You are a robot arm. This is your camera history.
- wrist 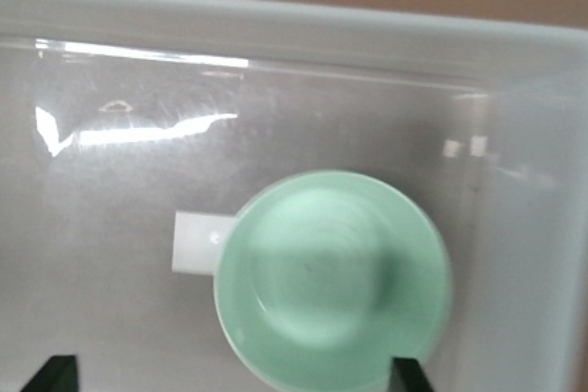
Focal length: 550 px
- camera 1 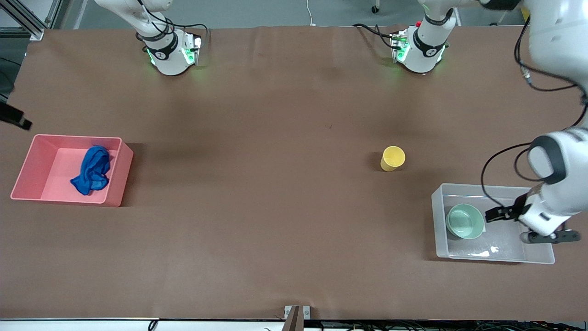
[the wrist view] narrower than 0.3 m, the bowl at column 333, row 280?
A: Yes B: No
A
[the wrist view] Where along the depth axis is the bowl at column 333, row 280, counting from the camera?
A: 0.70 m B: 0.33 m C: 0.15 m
B
